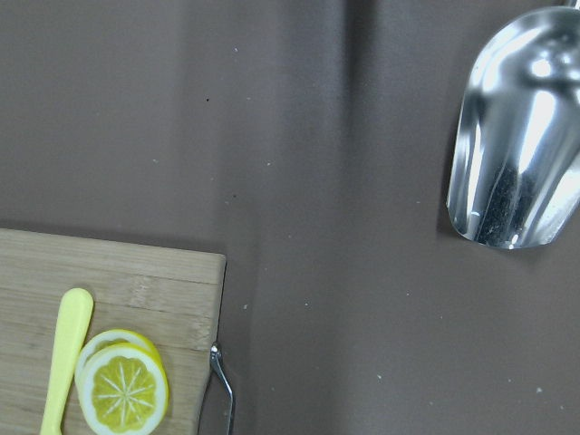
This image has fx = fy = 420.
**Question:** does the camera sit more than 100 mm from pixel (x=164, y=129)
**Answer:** yes

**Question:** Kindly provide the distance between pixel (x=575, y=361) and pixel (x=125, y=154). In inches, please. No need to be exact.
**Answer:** around 14 in

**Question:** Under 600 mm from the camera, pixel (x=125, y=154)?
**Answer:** yes

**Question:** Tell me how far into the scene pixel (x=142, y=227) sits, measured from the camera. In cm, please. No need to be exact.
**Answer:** around 31 cm

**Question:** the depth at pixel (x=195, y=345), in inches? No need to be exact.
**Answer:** around 11 in

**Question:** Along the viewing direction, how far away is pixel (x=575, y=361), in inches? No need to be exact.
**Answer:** around 11 in

